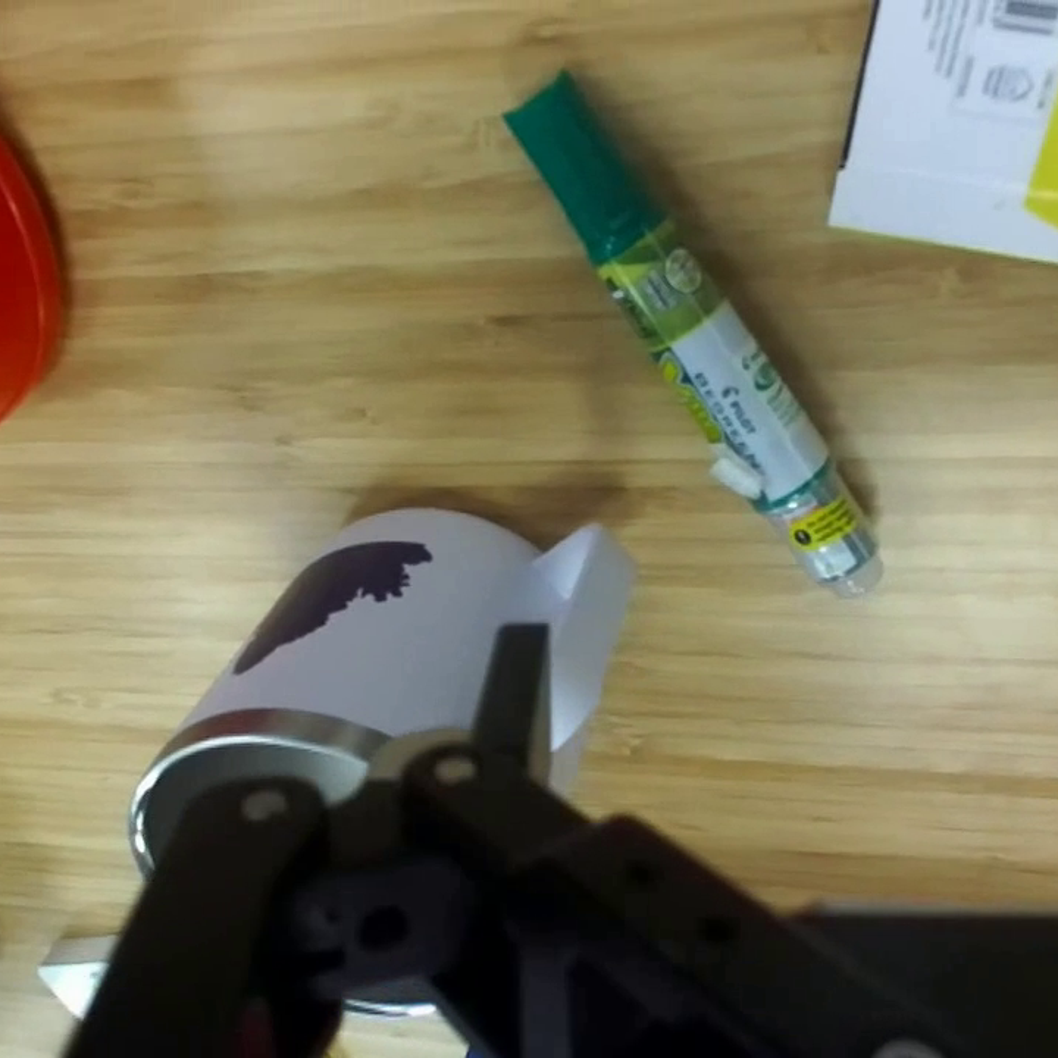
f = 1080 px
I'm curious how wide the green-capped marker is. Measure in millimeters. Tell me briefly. Something like 21 millimeters.
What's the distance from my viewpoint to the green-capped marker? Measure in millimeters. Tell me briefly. 234 millimeters from the camera.
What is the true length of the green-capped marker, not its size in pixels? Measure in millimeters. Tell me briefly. Roughly 136 millimeters.
